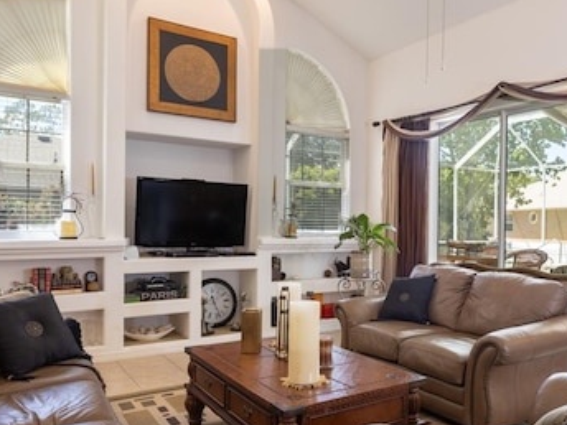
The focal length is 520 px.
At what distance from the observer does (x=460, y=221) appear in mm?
5445

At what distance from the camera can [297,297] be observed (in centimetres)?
272

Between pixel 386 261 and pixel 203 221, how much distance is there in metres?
2.10

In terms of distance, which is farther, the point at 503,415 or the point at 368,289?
the point at 368,289

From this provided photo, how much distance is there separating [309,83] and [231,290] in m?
2.50

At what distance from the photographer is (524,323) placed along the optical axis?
3.22 metres

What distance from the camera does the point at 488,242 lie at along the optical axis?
5.02m

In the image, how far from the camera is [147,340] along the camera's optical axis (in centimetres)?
509

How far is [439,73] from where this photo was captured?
207 inches

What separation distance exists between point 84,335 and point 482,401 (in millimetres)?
3548

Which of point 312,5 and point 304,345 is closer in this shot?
point 304,345

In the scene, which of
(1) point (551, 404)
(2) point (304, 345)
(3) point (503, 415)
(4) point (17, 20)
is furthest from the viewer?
(4) point (17, 20)

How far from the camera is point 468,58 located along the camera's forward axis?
16.1 ft

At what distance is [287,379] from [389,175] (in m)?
3.81

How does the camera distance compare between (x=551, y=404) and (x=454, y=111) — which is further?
(x=454, y=111)

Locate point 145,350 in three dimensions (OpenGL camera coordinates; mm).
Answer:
(-1237, -1268, -4946)

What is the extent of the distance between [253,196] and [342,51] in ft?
6.86

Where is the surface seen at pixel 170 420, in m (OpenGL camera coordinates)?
(-0.67, -1.26, -3.23)

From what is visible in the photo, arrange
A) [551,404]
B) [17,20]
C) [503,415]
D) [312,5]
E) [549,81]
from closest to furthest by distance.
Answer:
[551,404] → [503,415] → [549,81] → [17,20] → [312,5]

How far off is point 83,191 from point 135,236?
61 centimetres

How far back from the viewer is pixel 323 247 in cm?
583

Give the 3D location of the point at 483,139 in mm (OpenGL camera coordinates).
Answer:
(2063, 755, -5155)

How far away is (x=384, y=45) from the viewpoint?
5856 mm
